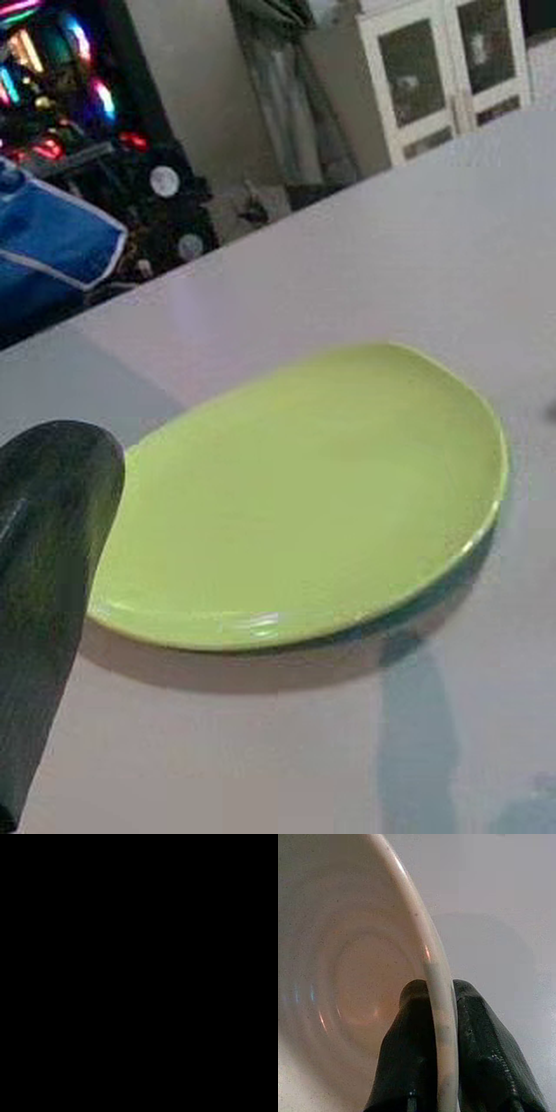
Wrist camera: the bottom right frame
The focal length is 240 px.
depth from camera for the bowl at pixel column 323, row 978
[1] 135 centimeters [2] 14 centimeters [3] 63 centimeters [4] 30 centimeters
2
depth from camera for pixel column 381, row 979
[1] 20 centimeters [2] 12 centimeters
2
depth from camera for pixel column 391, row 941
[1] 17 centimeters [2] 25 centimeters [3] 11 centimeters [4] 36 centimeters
3
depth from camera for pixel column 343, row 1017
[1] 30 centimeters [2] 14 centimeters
2
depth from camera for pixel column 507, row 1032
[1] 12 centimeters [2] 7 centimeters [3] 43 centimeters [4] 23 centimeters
2
